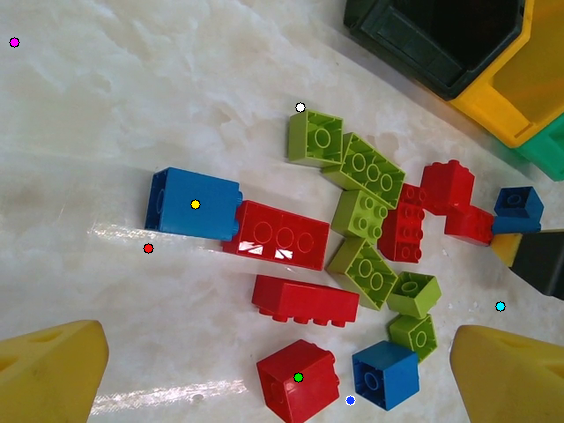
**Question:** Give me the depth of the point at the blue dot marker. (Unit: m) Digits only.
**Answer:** 0.271

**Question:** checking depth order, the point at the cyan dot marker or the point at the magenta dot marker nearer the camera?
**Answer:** point at the magenta dot marker

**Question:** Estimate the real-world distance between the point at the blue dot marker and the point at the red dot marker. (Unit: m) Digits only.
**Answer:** 0.198

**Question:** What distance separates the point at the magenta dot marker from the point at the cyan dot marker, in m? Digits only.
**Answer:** 0.490

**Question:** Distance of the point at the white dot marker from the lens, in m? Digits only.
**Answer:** 0.247

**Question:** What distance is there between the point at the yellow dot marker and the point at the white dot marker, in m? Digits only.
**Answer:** 0.119

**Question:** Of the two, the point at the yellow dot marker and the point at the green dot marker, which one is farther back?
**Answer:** point at the green dot marker

